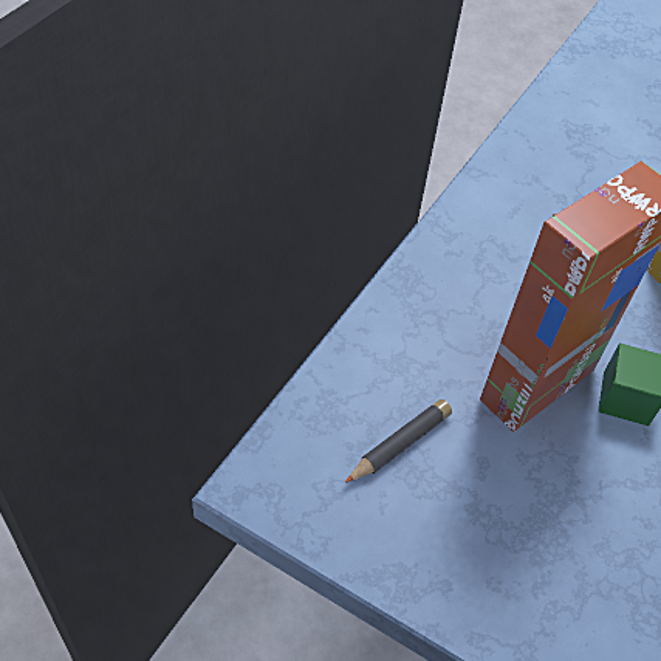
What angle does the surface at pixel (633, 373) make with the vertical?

90°

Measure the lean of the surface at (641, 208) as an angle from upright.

90°

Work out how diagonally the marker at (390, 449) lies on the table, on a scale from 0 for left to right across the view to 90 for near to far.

41°

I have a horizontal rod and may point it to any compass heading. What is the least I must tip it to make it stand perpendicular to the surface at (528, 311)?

0°

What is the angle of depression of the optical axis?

52°

